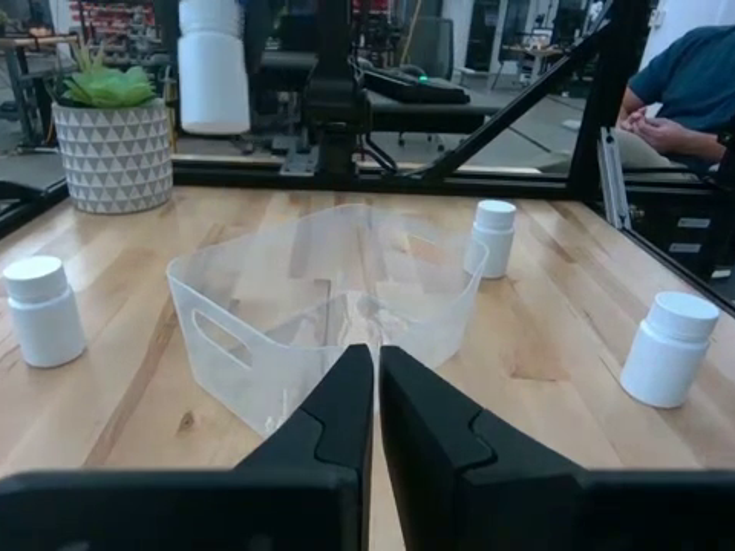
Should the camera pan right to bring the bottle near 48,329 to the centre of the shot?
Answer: no
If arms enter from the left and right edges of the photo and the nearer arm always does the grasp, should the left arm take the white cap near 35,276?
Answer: yes
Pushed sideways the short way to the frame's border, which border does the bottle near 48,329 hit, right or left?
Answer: left
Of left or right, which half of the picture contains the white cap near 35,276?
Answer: left
